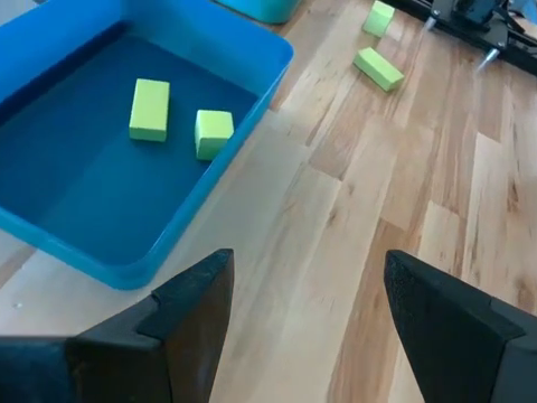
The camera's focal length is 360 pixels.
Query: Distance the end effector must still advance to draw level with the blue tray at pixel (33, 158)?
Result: About 17.8 centimetres along the axis.
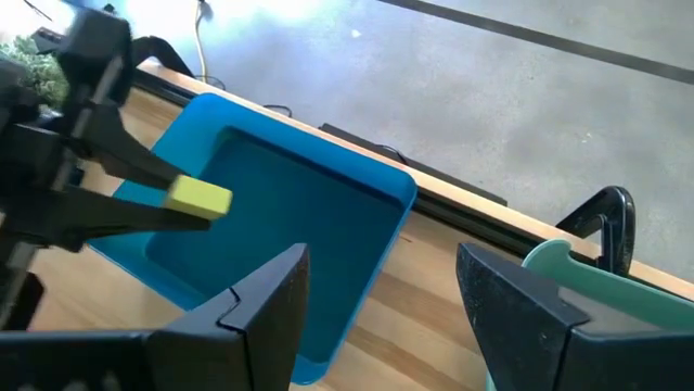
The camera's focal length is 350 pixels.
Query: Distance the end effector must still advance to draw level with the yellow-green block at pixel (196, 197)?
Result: About 9.9 centimetres along the axis.
